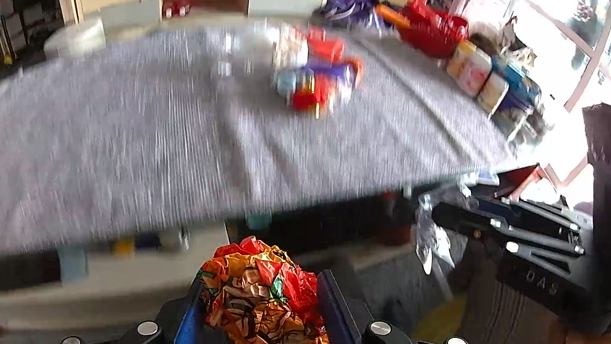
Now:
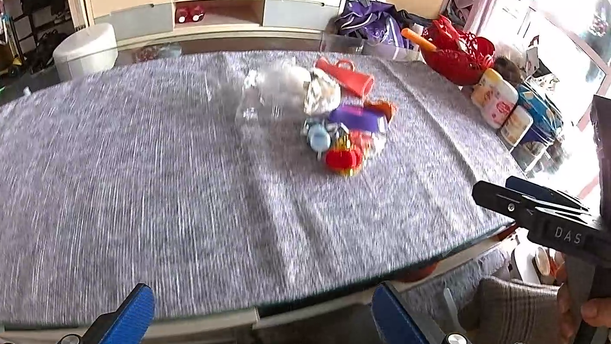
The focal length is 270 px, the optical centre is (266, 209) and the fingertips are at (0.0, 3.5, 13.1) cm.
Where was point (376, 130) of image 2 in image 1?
[341, 75]
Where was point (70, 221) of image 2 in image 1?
[58, 165]
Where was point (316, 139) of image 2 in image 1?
[283, 85]
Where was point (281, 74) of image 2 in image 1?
[254, 37]
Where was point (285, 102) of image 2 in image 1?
[258, 61]
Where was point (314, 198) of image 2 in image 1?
[282, 132]
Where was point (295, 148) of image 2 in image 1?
[266, 98]
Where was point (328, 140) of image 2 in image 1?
[294, 84]
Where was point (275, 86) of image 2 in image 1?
[249, 48]
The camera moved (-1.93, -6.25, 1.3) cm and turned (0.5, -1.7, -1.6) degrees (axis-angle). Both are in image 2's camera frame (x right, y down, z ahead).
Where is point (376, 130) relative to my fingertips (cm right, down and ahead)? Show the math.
Match in image 1: (341, 75)
Lens distortion: too large to triangulate
Depth ≈ 27.2 cm
Right of the camera ≈ 12.3 cm
Down from the camera ≈ -8.8 cm
Offset = (right, down, depth) − fingertips = (12.3, -8.8, 27.2) − (0.0, 3.5, 13.1) = (12.3, -12.3, 14.1) cm
If I closed now, would that point be between the fingertips? no
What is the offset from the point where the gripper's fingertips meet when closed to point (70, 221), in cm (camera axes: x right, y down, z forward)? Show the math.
Match in image 1: (58, 165)
Lens distortion: too large to triangulate
Depth ≈ 20.6 cm
Right of the camera ≈ -18.4 cm
Down from the camera ≈ 1.2 cm
Offset = (right, down, depth) − fingertips = (-18.4, 1.2, 20.6) − (0.0, 3.5, 13.1) = (-18.4, -2.3, 7.5) cm
If I closed now, would that point be between the fingertips? no
